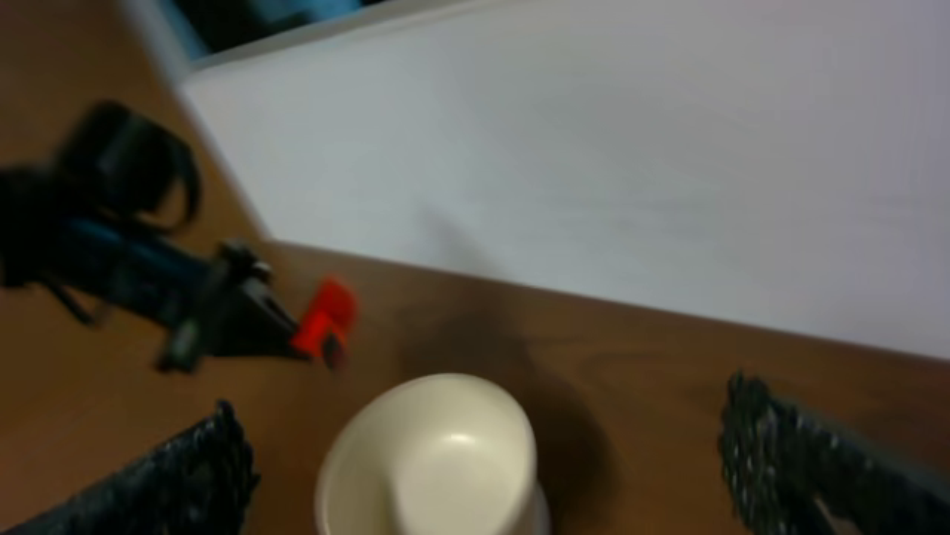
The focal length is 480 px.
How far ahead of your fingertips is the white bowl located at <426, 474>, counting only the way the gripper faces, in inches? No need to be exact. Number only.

9

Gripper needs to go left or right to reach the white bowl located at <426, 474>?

left

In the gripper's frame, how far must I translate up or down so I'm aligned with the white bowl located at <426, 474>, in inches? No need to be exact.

down 11

